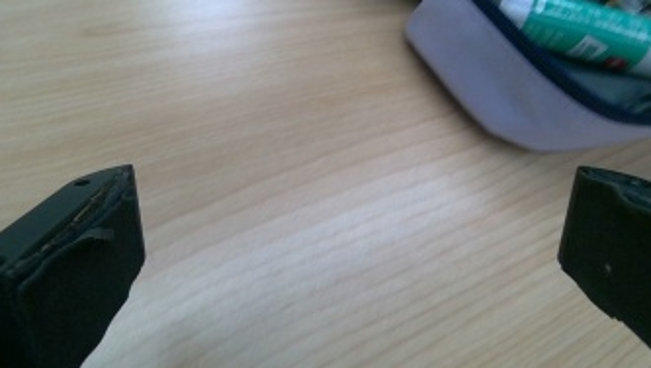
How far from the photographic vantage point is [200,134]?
0.166m

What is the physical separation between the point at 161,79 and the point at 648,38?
220 mm

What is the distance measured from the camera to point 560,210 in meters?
0.177

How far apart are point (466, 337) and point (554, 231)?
0.198ft

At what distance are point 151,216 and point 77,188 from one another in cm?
7.2

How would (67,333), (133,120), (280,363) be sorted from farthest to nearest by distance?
(133,120) → (280,363) → (67,333)

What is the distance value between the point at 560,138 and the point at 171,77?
161 mm

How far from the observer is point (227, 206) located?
0.500 feet

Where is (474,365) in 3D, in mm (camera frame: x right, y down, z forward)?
(47, 58, 139)

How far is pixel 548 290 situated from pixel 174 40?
18.5 centimetres

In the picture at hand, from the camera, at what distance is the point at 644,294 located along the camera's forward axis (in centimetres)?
7.4

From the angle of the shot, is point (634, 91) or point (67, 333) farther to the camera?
point (634, 91)

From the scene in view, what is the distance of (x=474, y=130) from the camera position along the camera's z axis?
19.1 centimetres

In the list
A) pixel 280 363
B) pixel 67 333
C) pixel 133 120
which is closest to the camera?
pixel 67 333

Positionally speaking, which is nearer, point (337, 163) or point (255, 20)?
point (337, 163)

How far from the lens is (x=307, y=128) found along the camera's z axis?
0.578 feet

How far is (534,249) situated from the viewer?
165mm

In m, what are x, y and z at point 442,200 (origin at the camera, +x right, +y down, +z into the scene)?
(0.046, 0.006, 0.170)

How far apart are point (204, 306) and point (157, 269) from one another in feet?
0.066

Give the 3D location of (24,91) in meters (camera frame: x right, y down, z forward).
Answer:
(-0.121, -0.037, 0.163)

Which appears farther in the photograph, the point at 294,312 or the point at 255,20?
the point at 255,20

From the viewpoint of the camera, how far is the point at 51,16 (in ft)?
0.607

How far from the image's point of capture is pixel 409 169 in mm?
174
